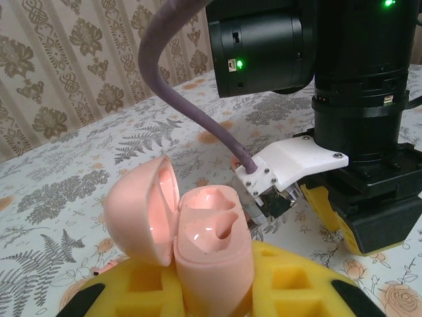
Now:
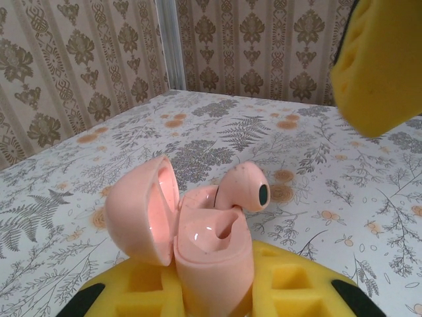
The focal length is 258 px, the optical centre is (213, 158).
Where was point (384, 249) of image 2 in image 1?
out of view
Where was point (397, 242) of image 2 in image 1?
out of view
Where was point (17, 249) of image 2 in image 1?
[151, 149]
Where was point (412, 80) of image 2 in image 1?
out of view
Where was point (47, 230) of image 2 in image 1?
[168, 141]
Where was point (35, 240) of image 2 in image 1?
[162, 146]
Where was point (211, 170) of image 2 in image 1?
[291, 113]
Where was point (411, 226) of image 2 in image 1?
out of view
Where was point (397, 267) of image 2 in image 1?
out of view
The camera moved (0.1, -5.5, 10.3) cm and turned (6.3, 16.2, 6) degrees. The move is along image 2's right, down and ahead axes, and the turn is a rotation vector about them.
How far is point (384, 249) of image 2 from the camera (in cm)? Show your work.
Same point in image 1: out of view, so can't triangulate
Depth by eye ≈ 25.4 cm
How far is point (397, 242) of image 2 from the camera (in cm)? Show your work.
Same point in image 1: out of view, so can't triangulate
Depth by eye ≈ 26.0 cm
